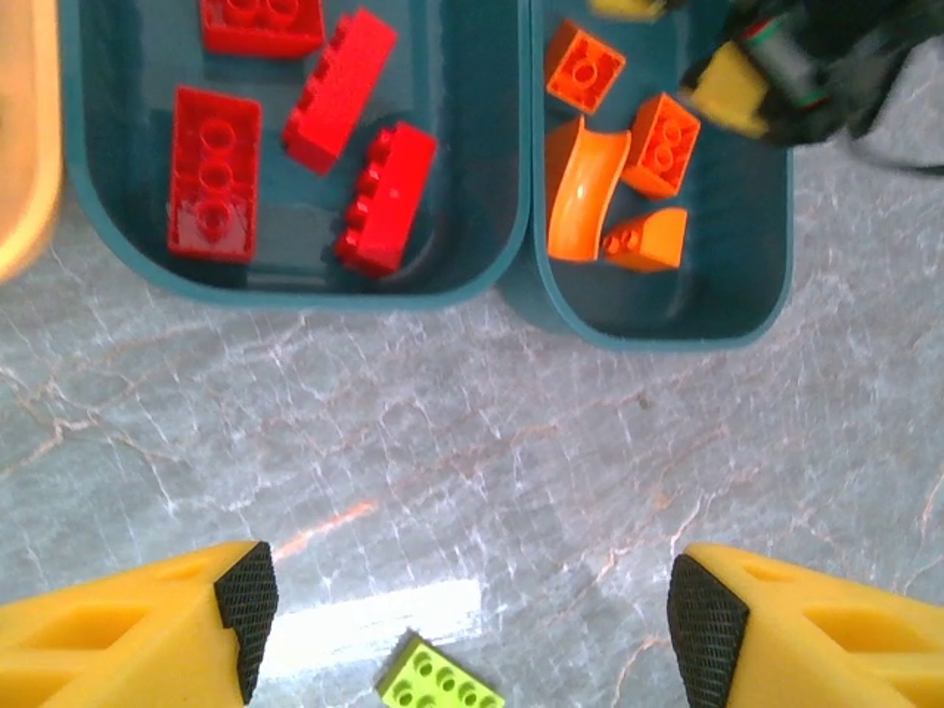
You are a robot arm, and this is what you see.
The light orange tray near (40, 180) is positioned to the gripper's left.
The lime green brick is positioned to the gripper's left.
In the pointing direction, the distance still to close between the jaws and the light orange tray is 11 cm.
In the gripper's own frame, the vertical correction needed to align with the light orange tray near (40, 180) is 4 cm up.
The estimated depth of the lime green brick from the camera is 28 cm.
